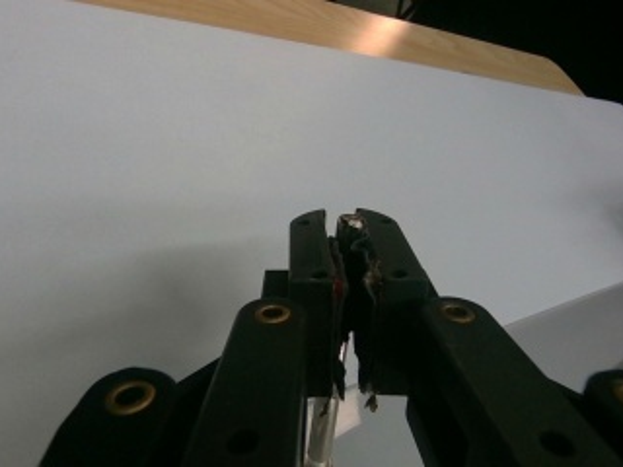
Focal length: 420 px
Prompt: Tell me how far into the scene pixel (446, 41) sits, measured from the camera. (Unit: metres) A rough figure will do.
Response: 0.41

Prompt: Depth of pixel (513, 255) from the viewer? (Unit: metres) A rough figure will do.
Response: 0.22

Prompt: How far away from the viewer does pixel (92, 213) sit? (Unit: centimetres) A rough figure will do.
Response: 13

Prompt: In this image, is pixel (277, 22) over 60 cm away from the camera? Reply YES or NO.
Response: NO

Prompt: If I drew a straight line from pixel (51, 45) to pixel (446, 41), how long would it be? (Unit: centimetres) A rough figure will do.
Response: 36

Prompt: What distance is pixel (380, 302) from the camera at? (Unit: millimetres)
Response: 79

